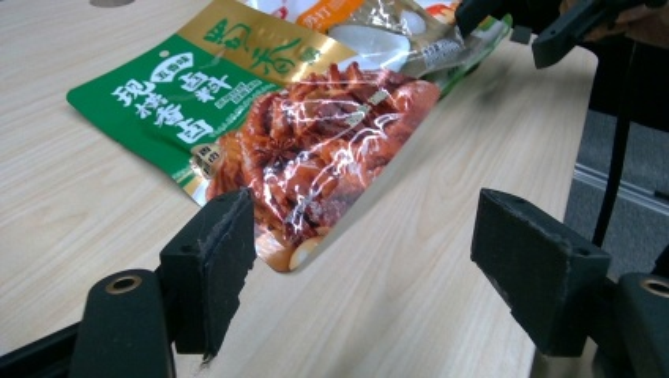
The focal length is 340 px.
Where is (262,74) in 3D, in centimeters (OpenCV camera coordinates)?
(-5.5, -8.7, 25.9)

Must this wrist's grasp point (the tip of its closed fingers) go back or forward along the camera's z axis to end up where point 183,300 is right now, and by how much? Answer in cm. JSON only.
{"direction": "back", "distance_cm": 4.5}

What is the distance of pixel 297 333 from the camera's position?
15.9 cm

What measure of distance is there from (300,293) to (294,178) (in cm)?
6.7

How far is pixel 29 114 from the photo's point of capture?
0.26 metres

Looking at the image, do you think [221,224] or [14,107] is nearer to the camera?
[221,224]

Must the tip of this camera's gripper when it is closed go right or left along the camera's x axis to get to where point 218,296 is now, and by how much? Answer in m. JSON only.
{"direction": "left", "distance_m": 0.035}

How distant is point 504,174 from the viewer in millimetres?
238

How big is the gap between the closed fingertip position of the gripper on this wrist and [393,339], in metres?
0.08

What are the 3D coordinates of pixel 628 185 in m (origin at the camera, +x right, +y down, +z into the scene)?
(0.990, -0.014, 1.144)

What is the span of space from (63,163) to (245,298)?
16.2 centimetres

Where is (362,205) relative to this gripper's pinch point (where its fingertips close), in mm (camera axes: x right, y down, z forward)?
(7, 3, 99)

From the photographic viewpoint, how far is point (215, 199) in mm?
92

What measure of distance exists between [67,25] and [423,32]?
0.36m

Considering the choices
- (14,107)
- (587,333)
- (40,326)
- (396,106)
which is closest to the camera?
(587,333)

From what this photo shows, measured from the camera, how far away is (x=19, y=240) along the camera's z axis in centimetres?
18.4

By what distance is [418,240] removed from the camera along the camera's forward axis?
19.8 centimetres

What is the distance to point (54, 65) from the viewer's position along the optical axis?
303mm

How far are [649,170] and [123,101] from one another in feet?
5.20

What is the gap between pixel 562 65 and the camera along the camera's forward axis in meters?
0.36

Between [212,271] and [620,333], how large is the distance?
7.7 centimetres

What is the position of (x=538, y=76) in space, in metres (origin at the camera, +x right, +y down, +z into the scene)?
(0.202, -0.112, 0.336)

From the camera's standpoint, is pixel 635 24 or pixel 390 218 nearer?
pixel 390 218

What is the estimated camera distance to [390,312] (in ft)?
0.55

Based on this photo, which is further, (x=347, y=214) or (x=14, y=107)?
(x=14, y=107)

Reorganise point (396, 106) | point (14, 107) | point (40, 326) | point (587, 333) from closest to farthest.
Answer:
point (587, 333), point (40, 326), point (396, 106), point (14, 107)
